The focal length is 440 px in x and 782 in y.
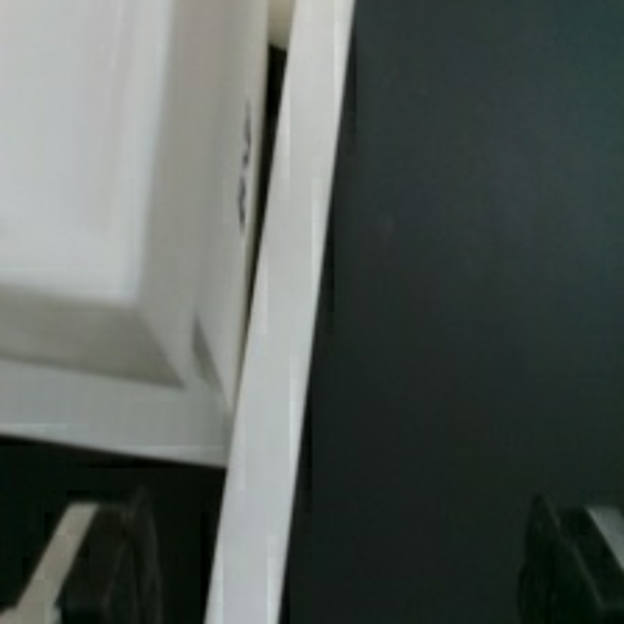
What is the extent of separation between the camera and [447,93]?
192 mm

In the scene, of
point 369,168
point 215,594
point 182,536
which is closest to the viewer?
point 215,594

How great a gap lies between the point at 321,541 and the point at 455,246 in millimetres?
86

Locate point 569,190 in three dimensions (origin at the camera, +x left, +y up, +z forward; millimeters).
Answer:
(-109, 28, 187)

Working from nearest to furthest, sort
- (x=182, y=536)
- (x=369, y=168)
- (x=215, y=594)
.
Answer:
1. (x=215, y=594)
2. (x=182, y=536)
3. (x=369, y=168)

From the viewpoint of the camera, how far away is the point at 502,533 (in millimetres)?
161

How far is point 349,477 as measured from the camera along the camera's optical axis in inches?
6.33

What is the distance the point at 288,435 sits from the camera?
0.13 metres

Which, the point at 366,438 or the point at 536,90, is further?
the point at 536,90

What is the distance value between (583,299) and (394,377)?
0.08 metres

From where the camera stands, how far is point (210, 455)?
15.5 cm

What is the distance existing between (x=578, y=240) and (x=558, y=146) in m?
0.03

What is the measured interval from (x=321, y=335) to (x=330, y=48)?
0.06m

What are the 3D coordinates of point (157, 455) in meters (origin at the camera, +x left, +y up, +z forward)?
(0.055, -0.029, 0.154)

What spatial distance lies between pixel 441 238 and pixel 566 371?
5.7 centimetres

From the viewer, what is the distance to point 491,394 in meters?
0.17

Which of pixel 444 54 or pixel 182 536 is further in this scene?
pixel 444 54

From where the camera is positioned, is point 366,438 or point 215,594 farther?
point 366,438

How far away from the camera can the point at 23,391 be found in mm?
154

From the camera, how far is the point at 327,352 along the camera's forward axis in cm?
16.8

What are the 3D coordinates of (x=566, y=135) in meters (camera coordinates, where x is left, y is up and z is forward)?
(-0.110, 0.042, 0.191)

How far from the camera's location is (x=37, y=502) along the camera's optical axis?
14.8 cm
